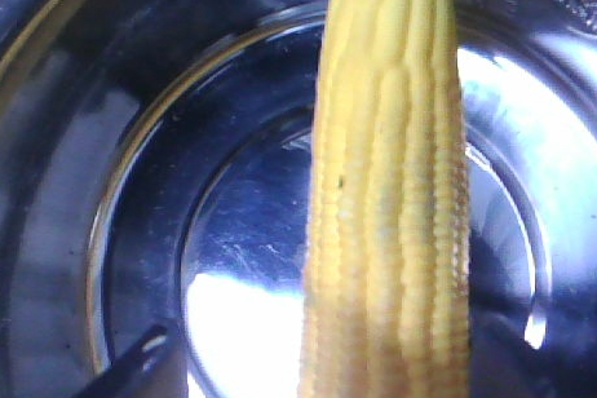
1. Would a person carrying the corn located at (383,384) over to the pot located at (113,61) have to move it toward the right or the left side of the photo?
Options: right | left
left
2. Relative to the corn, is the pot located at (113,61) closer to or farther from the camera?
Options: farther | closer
farther
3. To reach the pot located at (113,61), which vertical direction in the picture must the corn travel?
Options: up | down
up
